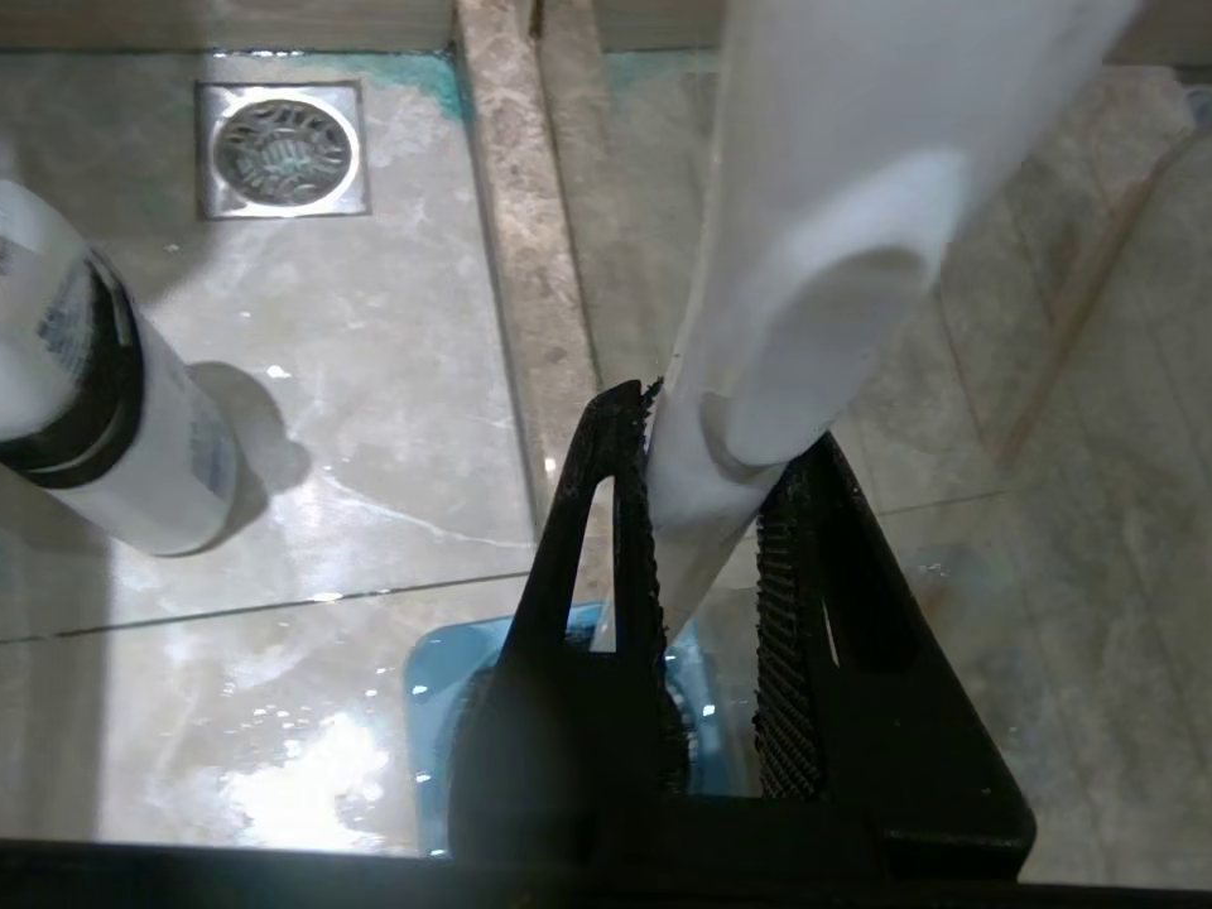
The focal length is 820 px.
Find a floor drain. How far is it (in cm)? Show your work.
Position in the image: (283, 172)
Edge pixels: (200, 151), (359, 149)
Size in pixels = sqrt((359 - 200)^2 + (151 - 149)^2) = 159 px
Actual size: about 9.5 cm
Depth = focal length * actual size / size in pixels = 820 * 9.5 / 159 = 49.0 cm
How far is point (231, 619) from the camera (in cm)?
41.7
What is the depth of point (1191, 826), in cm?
46.0
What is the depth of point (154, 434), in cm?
32.2
